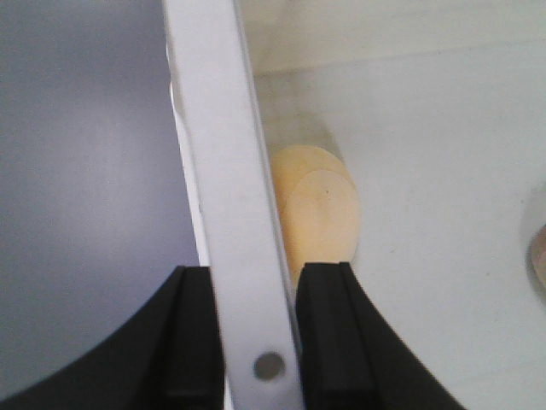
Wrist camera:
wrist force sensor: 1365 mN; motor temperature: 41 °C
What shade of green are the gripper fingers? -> They aren't green; the gripper fingers are black.
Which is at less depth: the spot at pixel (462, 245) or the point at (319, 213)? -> The point at (319, 213)
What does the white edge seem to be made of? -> It looks like painted wood or a similar smooth board.
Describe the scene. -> A pale drawer or bin with a white front edge is seen from above, next to a plain grey-purple surface. Inside it are a rounded, pale orange object and, at the right edge, part of a brownish one. Two black gripper fingers reach in from the bottom, on either side of the white edge.
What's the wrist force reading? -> 1365 mN
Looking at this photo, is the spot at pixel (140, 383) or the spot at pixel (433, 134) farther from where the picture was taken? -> The spot at pixel (433, 134)
